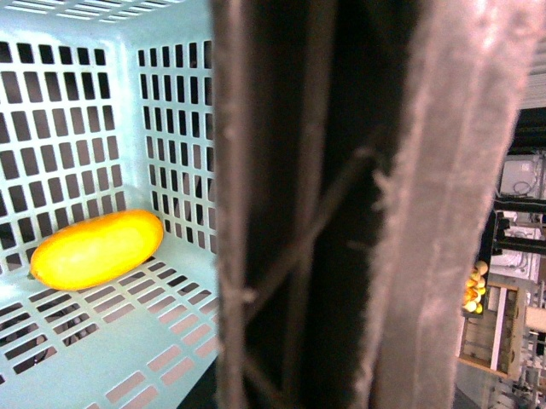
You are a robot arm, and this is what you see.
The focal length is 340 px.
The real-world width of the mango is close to 58 mm.
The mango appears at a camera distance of 291 mm.
